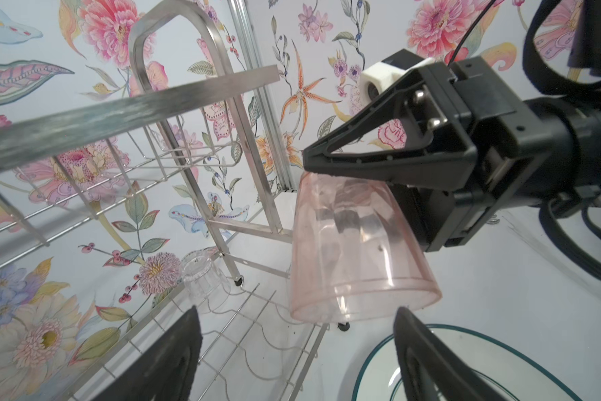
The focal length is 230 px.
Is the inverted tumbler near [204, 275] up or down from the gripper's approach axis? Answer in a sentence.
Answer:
In gripper coordinates, pointing straight at the inverted tumbler near [204, 275] requires the gripper to move down.
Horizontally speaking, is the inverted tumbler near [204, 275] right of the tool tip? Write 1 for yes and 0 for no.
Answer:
0
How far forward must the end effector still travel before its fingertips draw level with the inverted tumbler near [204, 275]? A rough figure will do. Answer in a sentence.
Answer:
The fingertips would draw level with the inverted tumbler near [204, 275] after a forward move of 20 cm.
